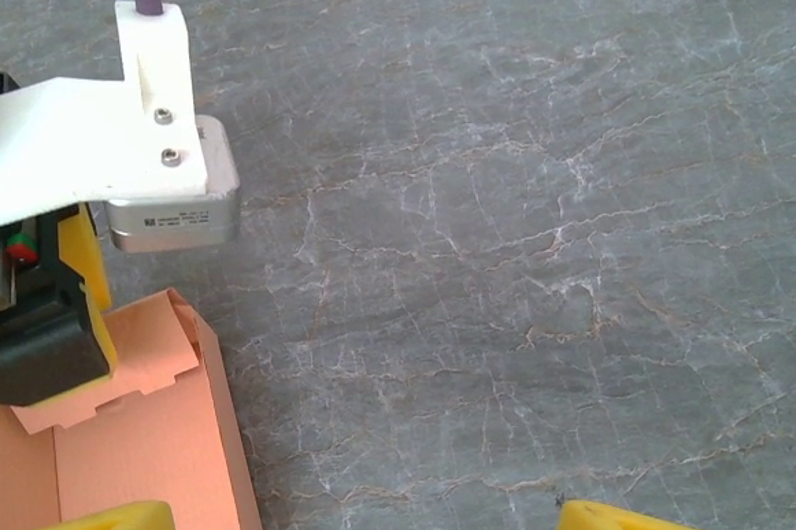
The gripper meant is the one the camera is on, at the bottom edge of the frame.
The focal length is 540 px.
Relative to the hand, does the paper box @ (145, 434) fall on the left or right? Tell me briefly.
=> Left for the paper box.
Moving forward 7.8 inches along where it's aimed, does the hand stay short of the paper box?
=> no
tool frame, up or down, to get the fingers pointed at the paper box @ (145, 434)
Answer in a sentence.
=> Shift down.
